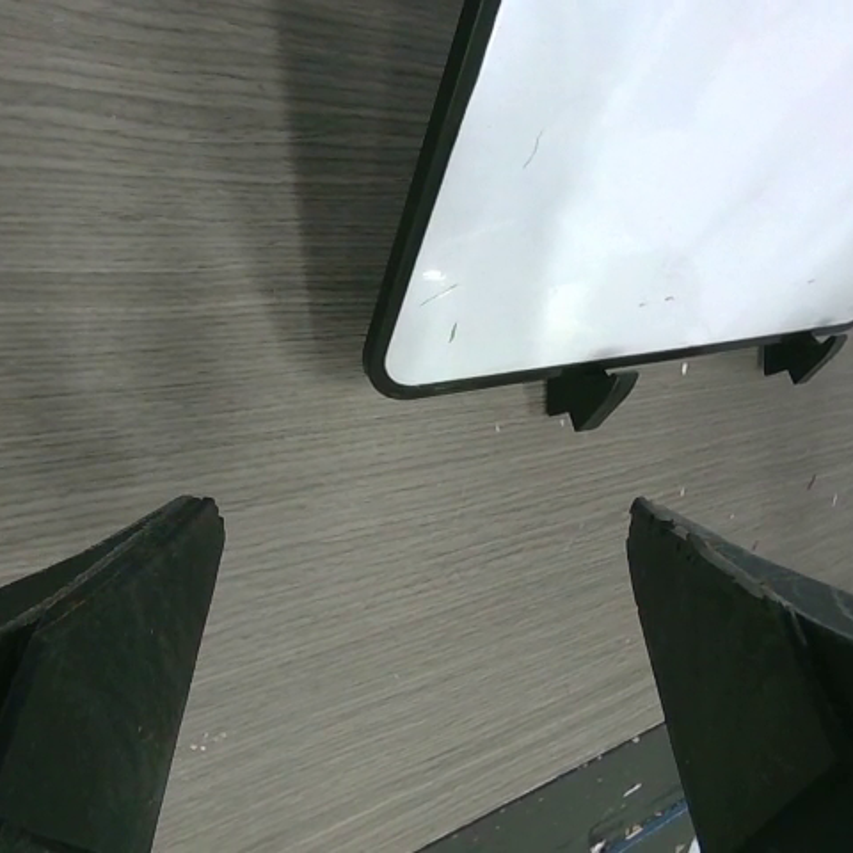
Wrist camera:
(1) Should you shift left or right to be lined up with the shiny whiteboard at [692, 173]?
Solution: right
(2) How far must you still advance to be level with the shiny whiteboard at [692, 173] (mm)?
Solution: 109mm
